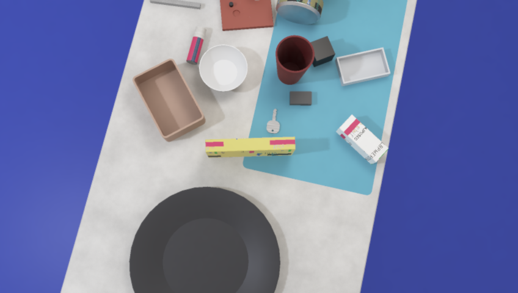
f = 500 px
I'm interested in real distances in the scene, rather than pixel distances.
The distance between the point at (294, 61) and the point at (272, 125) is 12.9 cm.
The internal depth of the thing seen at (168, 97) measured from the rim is 4.0 cm.
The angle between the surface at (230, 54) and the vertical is 37 deg.
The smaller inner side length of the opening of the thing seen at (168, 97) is 7.7 cm.
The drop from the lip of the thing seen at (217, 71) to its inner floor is 2.8 cm.
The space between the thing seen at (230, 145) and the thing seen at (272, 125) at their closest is 2.0 cm.
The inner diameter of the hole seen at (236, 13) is 1.4 cm.
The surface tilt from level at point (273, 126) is 0 deg.
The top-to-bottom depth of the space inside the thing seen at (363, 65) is 1.6 cm.
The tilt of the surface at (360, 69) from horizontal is 0 deg.
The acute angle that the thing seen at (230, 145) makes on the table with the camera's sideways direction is 2 deg.
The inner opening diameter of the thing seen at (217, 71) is 8.6 cm.
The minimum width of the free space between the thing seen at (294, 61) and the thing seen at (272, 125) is 5.2 cm.
